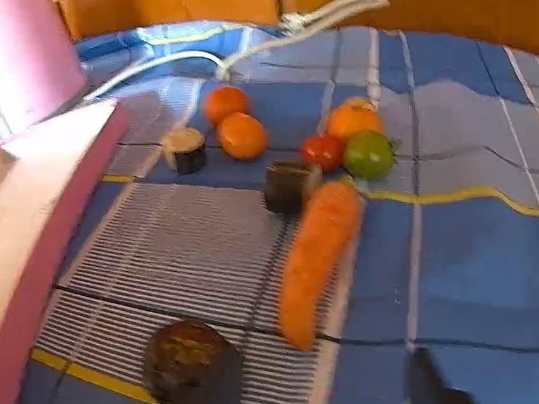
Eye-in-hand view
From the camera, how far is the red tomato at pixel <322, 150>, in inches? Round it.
Roughly 10 inches
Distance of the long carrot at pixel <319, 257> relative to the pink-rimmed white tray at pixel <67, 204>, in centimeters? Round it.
Roughly 19 centimeters
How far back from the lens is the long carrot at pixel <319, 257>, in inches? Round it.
Roughly 8 inches
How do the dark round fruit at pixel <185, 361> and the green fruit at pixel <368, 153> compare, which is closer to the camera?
The dark round fruit
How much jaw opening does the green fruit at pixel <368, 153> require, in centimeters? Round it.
Roughly 3 centimeters
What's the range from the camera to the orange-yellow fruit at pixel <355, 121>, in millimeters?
Roughly 267 millimeters
